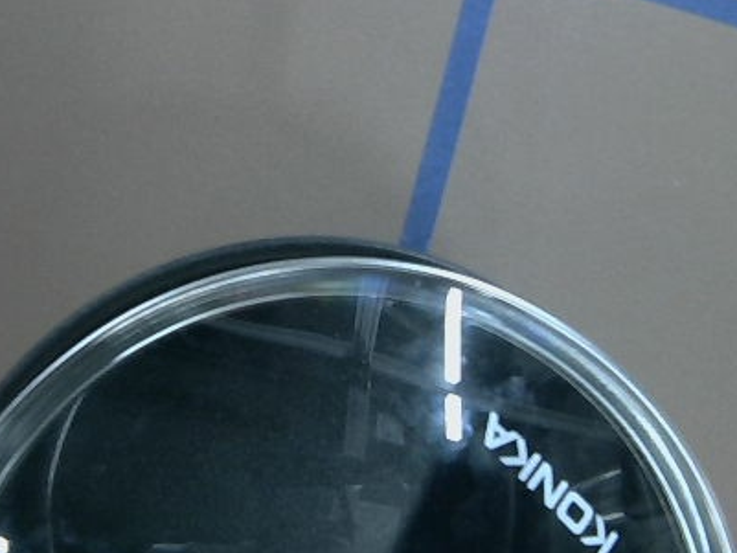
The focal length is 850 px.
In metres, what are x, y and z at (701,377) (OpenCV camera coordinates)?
(0.113, 0.034, 0.299)

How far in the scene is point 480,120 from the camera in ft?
0.928

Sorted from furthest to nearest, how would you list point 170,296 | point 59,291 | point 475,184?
point 475,184 → point 59,291 → point 170,296

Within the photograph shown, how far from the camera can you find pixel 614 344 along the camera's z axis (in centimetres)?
29.3

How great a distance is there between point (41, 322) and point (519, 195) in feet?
0.522

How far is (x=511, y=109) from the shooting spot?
285 mm

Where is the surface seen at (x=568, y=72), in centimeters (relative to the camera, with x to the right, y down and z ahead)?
(6.6, -6.7, 28.8)

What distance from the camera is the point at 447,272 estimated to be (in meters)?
0.207

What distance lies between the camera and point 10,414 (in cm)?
18.6

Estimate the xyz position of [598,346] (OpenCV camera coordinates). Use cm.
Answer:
(7.7, 2.3, 29.3)

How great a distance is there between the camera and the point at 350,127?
0.275 m

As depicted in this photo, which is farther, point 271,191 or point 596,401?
point 271,191

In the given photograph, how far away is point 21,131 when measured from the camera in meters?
0.257

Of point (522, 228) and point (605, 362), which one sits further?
point (522, 228)

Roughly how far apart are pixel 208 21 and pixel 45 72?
5.3 cm

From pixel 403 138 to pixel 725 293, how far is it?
0.122 m

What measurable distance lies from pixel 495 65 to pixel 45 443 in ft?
0.597

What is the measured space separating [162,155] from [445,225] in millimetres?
94

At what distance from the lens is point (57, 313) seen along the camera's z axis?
26.1cm

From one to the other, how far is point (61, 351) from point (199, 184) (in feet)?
0.298

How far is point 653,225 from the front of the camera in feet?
0.966

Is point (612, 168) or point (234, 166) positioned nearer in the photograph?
point (234, 166)

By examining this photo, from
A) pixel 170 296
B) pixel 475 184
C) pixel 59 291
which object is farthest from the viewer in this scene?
pixel 475 184
